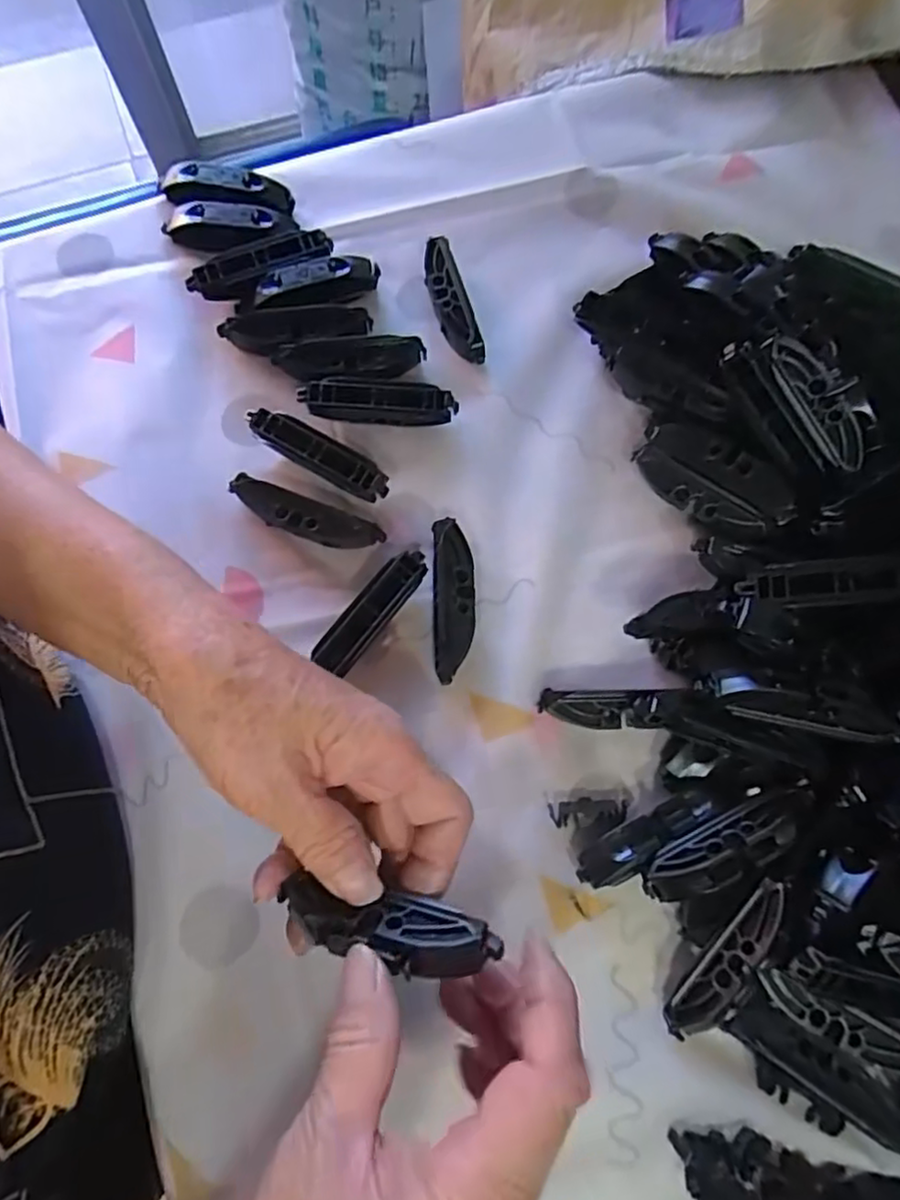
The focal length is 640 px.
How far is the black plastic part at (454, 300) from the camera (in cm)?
36.1
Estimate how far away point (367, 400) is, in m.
0.34
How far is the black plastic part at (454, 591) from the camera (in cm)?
32.0
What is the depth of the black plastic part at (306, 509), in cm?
33.0
